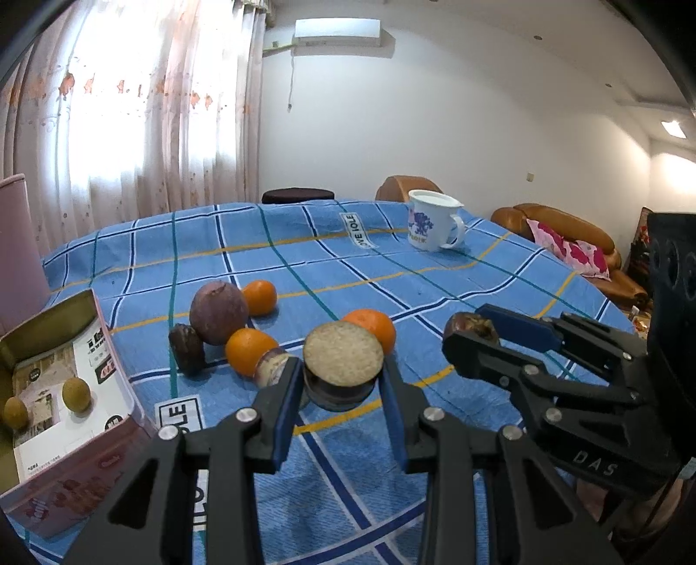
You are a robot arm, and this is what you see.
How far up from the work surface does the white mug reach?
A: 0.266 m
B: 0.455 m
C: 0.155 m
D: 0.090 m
D

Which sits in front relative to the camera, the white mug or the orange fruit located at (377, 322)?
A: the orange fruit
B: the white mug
A

